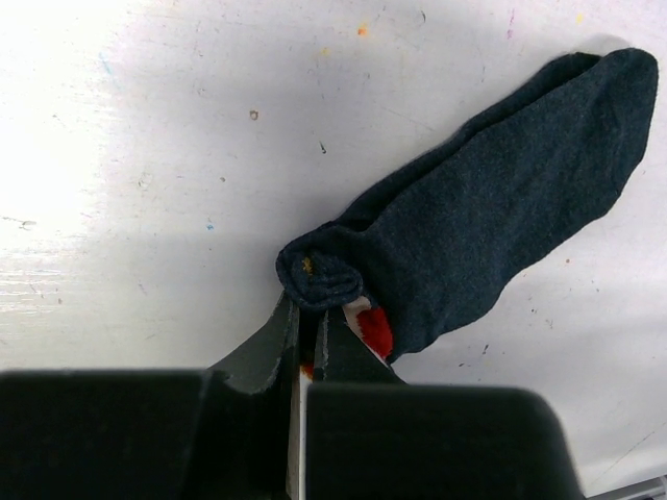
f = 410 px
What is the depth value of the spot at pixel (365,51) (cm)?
13.1

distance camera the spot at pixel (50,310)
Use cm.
13.3

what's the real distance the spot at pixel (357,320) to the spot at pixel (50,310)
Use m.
0.105

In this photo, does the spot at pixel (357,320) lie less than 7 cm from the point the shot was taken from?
No

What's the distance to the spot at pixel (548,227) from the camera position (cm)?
18.5

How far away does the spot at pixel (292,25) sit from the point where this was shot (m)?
0.121

